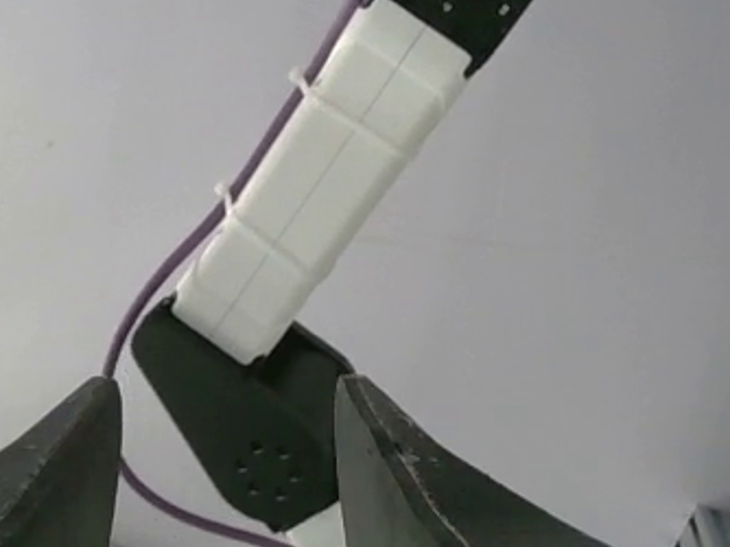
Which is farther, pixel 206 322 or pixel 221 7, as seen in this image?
pixel 221 7

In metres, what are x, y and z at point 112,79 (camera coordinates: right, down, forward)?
(-0.221, -0.170, 0.728)

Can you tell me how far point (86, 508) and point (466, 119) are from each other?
2.030ft

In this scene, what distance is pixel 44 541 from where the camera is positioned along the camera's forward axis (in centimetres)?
8.3

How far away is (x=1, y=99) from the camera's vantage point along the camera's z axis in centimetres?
75.0

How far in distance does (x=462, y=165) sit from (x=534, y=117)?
0.217 ft

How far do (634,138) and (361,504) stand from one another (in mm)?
612

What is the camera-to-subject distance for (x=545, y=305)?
73.4 cm

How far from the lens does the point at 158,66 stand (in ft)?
2.357

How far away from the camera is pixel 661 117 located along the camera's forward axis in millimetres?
672

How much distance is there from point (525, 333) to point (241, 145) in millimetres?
288

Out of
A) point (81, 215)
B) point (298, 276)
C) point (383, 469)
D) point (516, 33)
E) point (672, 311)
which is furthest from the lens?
point (81, 215)

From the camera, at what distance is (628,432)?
758 mm

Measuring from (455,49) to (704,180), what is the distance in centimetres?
39.9

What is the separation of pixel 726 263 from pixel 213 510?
52.0cm

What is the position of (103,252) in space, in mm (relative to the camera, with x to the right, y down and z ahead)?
(-246, -20, 784)

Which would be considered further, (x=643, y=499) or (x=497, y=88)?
(x=643, y=499)

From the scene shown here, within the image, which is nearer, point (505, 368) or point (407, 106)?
point (407, 106)

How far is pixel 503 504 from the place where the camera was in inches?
3.64

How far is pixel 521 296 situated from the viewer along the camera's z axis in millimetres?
735

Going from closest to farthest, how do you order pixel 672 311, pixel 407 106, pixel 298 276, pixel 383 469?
pixel 383 469, pixel 407 106, pixel 298 276, pixel 672 311

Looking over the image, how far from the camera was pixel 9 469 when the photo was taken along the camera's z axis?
0.093 m

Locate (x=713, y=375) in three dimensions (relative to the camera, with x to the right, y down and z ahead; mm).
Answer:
(278, 82, 730)
